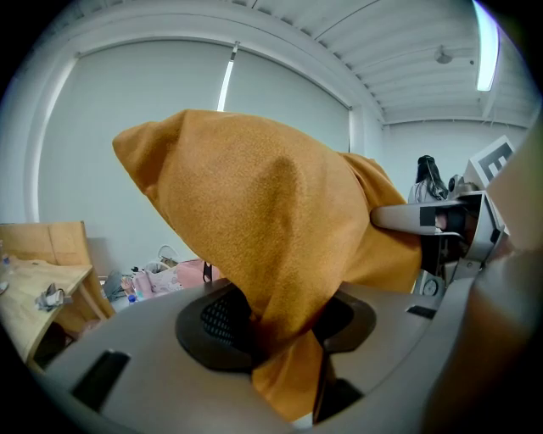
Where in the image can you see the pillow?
[279,253]

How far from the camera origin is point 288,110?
1014 millimetres

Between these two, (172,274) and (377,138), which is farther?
(377,138)

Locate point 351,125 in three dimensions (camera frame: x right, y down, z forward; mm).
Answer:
(1182, -1358, 1523)

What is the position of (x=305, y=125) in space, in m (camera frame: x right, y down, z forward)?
(0.323, -0.910, 1.137)

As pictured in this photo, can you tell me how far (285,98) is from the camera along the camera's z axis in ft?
3.167

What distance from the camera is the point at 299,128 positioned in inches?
43.68

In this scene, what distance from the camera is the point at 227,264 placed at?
69mm

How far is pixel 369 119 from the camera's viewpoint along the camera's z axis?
1.471 meters

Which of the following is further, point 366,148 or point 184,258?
point 366,148

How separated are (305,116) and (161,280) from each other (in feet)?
6.259

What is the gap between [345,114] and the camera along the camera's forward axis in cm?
144.9

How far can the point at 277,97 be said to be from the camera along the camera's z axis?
36.48 inches

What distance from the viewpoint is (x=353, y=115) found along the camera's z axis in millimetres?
1464

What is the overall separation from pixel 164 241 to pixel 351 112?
2.773 metres

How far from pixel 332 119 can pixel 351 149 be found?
55.3cm

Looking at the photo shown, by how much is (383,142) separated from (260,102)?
256.0cm
